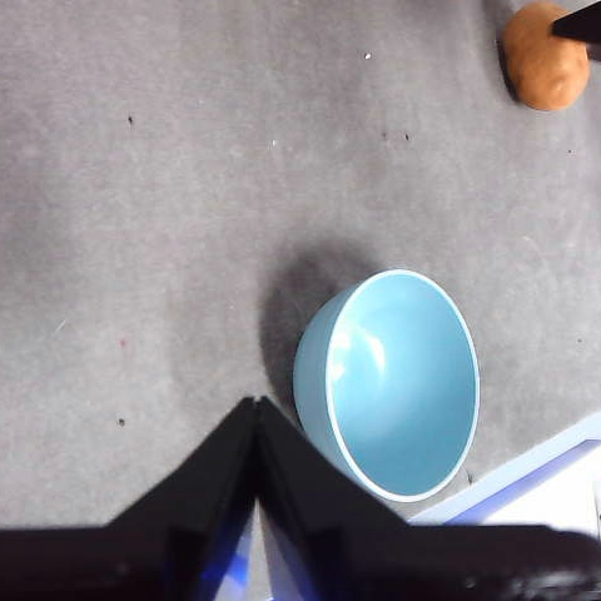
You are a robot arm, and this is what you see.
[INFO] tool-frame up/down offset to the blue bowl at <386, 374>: down: 9.6cm
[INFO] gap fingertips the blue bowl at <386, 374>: 24.6cm
